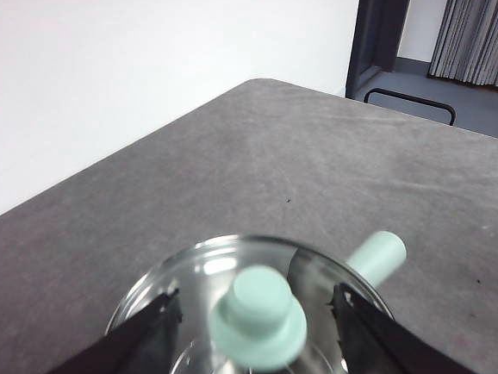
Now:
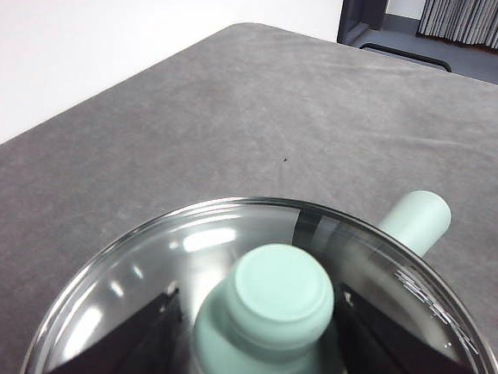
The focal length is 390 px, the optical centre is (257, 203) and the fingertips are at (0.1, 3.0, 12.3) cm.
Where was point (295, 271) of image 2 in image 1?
[270, 283]
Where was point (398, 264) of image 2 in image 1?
[355, 288]
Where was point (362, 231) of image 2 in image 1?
[331, 263]
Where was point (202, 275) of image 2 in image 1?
[217, 290]
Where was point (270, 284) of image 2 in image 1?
[254, 289]
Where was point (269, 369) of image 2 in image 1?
[254, 340]
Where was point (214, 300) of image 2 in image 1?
[221, 303]
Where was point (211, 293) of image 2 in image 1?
[219, 299]
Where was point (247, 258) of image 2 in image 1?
[241, 275]
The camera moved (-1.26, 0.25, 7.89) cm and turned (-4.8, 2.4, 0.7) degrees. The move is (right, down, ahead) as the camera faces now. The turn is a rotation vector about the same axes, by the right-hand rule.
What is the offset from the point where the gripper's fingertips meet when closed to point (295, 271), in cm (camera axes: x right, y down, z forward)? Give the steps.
Match in image 1: (270, 283)
Lens distortion: small
With the camera's turn undone = (270, 283) rotated by (4.8, -2.4, -0.7) degrees = (254, 249)
Parallax in x = 254 - 295 = -41 px
Pixels from centre = 254 - 257 = -3 px
Depth = (focal length * move right - pixels from centre * move ahead) / parallax = (390 * (-1.26) - (-3) * 7.89) / (-41) = (-491.4 - (-23.67)) / (-41) = -467.73 / (-41) = 11.4 cm
Right of the camera = (x - centre x) * depth / focal length = (295 - 257) * 11.4 / 390 = 1.1 cm
Down from the camera = (y - centre y) * depth / focal length = (271 - 203) * 11.4 / 390 = 2.0 cm
From the fingertips = (right, down, depth) - fingertips = (1.1, 2.0, 11.4) - (0.1, 3.0, 12.3) = (1.0, -1.0, -0.9) cm
Between the fingers? maybe
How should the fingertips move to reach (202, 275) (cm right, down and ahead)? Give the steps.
Match in image 1: (217, 290)
Lens distortion: small
With the camera's turn undone = (217, 290) rotated by (4.8, -2.4, -0.7) degrees = (202, 257)
Parallax in y = 257 - 275 = -18 px
Pixels from centre = 257 - 203 = 54 px
Depth = (focal length * move down - pixels from centre * move ahead) / parallax = (390 * 0.25 - 54 * 7.89) / (-18) = (97.5 - 426.06) / (-18) = -328.56 / (-18) = 18.3 cm
Right of the camera = (x - centre x) * depth / focal length = (202 - 257) * 18.3 / 390 = -2.6 cm
Down from the camera = (y - centre y) * depth / focal length = (275 - 203) * 18.3 / 390 = 3.4 cm
From the fingertips = (right, down, depth) - fingertips = (-2.6, 3.4, 18.3) - (0.1, 3.0, 12.3) = (-2.7, 0.4, 6.0) cm
Between the fingers? no
